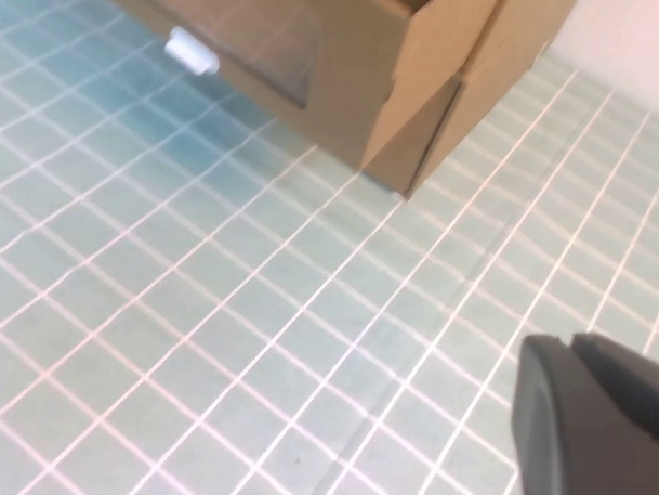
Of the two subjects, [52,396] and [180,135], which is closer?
[52,396]

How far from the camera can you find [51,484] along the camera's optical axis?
0.383m

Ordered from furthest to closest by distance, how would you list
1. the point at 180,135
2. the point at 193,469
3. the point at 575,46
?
the point at 575,46 > the point at 180,135 > the point at 193,469

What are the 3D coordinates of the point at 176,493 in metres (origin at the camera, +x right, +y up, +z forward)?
(-0.093, -0.150, 0.396)

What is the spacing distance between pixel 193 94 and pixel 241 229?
0.159 meters

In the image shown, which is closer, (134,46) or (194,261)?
(194,261)

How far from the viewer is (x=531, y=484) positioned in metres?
0.108

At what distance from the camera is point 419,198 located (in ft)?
1.947

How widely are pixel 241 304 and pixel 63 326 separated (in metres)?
0.123

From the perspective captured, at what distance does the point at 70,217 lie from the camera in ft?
1.626

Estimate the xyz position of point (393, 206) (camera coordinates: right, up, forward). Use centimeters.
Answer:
(5.6, 3.6, 58.0)

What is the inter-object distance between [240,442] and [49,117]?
0.320 meters

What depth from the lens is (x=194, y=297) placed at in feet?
1.571

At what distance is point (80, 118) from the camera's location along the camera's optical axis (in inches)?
21.90

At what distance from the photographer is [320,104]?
392 mm

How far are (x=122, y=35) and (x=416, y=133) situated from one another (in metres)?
0.307

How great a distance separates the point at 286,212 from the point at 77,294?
0.177 m

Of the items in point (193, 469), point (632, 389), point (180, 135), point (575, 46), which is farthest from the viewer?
point (575, 46)

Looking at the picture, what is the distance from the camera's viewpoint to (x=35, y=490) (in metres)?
0.379

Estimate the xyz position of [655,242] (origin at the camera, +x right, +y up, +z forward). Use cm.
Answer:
(30.7, 0.5, 63.0)

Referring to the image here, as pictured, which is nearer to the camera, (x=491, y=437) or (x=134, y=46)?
(x=491, y=437)

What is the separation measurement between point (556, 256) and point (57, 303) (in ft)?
1.362

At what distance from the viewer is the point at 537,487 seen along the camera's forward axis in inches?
4.13
